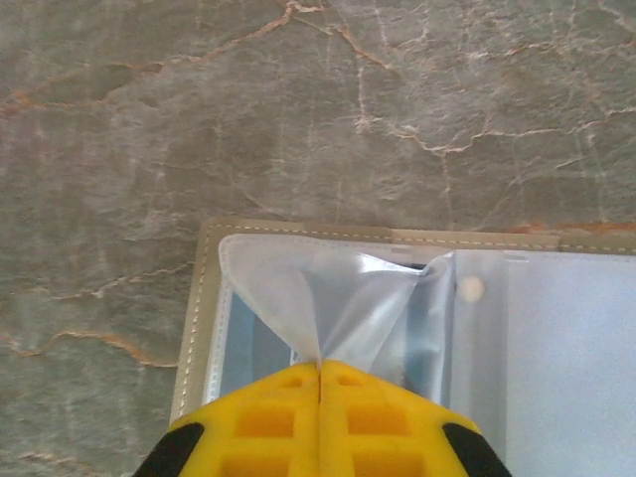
Input: Of the spot at (x=222, y=208) and the spot at (x=567, y=135), which sits deeper in the scene?
Output: The spot at (x=222, y=208).
Input: what is distance of the spot at (x=572, y=458) to the camera
I need it in centimeters.
Output: 8.7cm.
Input: At what distance from the camera does the spot at (x=471, y=18) appear, in centimeters?
Output: 12.0cm.
Input: Which of these two is further from the camera: the spot at (x=420, y=102), the spot at (x=497, y=449)?
Output: The spot at (x=420, y=102).
Input: How far is the spot at (x=576, y=263) from where the picture was taken, in centimeters?
Output: 9.8cm.
Input: What is the Euclidean distance between the spot at (x=572, y=458) and the spot at (x=576, y=263), in centimeters?
Output: 4.5cm.
Input: Say how far the spot at (x=497, y=449) is from the spot at (x=420, y=102). I need it in centimeters.
Output: 9.7cm.
